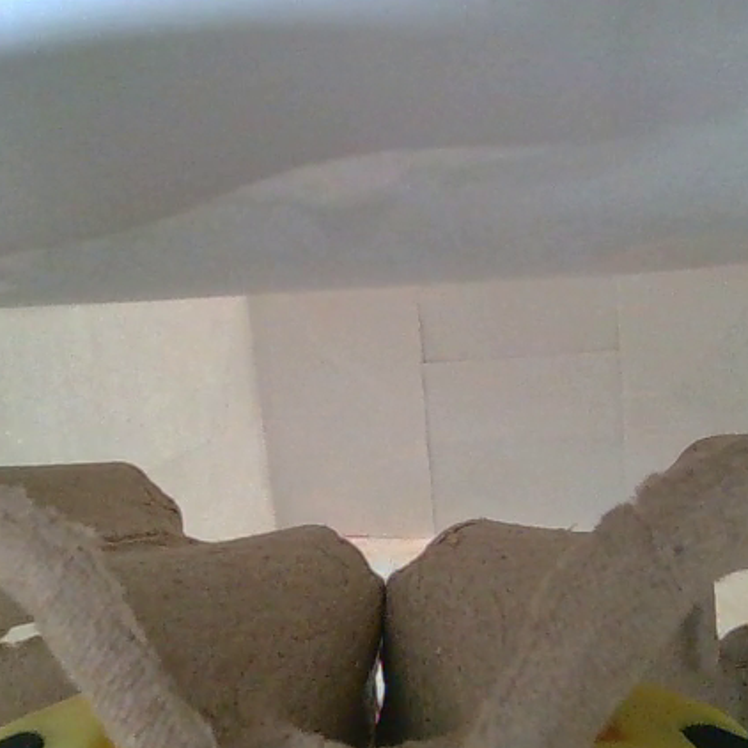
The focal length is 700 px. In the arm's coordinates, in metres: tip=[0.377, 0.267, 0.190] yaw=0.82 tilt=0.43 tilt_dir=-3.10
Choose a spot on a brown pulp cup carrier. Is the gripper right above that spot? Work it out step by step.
Brown pulp cup carrier: at (240, 628)
Spot straight below the gripper: (359, 651)
Error right in the image ≈ -0.007 m
Error up in the image ≈ 0.013 m
Image right, in the arm's axes = (cos(yaw), sin(yaw)) = (cos(0.82), sin(0.82)) = (0.682, 0.731)
Image up, in the arm's axes = (-sin(yaw), cos(yaw)) = (-0.731, 0.682)
Move = error right × image right + error up × image up = -0.007 × (0.682, 0.731) + 0.013 × (-0.731, 0.682) = (-0.014, 0.004) m
New position = tip + move = (0.377, 0.267) + (-0.014, 0.004) = (0.363, 0.271) m
Length of the move = √((-0.014)² + 0.004²) = 0.015 m
Lined up (within 0.02 m)? 0.015 < 0.02, so yes
